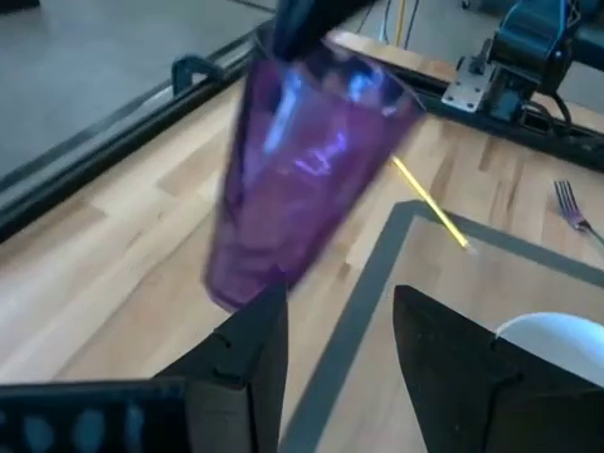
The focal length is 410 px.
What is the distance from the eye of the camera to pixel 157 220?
1.317ft

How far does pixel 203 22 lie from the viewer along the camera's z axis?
2.776 meters

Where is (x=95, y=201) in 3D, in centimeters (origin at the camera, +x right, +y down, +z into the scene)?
(-20.7, -2.4, 41.0)

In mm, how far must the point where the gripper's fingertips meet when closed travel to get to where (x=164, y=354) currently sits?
245

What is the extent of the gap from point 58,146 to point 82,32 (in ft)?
3.725

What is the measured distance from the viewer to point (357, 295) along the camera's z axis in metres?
0.365

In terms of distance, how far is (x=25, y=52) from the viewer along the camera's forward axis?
2.285 meters

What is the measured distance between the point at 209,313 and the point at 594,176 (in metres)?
0.518

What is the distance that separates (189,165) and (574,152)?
500 millimetres

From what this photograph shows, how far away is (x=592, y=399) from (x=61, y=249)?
40.8 cm

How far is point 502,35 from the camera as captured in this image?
1.624 ft

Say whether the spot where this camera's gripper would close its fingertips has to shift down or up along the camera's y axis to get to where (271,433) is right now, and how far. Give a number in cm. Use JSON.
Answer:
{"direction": "down", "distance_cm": 2.1}

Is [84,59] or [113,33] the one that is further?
[113,33]

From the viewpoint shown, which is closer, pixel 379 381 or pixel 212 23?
pixel 379 381

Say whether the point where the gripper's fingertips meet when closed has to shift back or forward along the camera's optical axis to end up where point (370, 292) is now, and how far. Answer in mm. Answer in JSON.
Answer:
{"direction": "forward", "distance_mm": 259}

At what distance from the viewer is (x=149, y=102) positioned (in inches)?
81.67

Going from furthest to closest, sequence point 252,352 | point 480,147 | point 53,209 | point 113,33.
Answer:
point 113,33 > point 480,147 > point 53,209 > point 252,352

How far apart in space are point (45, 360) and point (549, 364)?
335 mm

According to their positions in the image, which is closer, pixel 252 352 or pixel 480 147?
pixel 252 352

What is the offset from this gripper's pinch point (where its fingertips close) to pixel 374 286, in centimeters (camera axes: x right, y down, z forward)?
(5.4, 3.5, 26.4)

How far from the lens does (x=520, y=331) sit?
276mm

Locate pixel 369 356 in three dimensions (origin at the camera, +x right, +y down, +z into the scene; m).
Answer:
(0.054, 0.105, 0.325)

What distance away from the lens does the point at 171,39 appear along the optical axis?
255.8 centimetres

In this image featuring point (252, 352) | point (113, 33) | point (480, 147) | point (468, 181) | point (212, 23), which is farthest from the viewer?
point (212, 23)

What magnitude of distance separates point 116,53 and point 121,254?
2.423 meters

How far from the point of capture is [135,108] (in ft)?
6.653

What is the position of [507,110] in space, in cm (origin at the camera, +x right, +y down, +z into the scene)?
(28.4, -16.0, 55.5)
